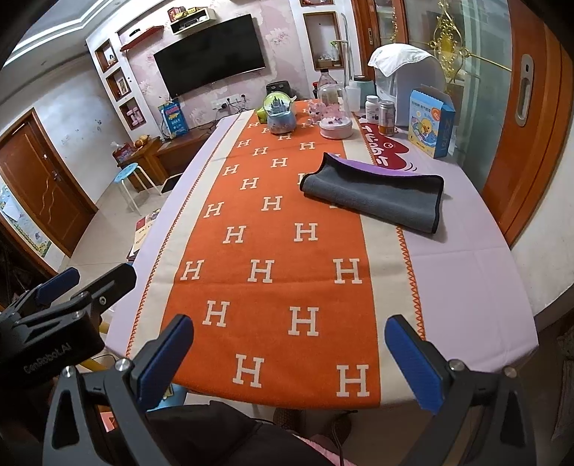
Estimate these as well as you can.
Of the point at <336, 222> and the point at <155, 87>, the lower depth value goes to the point at <336, 222>.
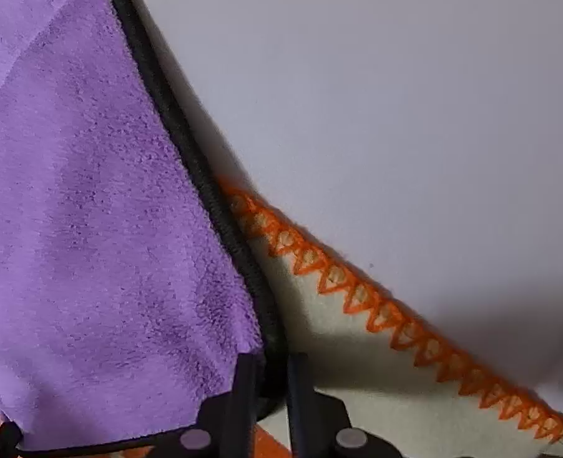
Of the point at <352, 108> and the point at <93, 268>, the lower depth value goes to the point at <352, 108>.
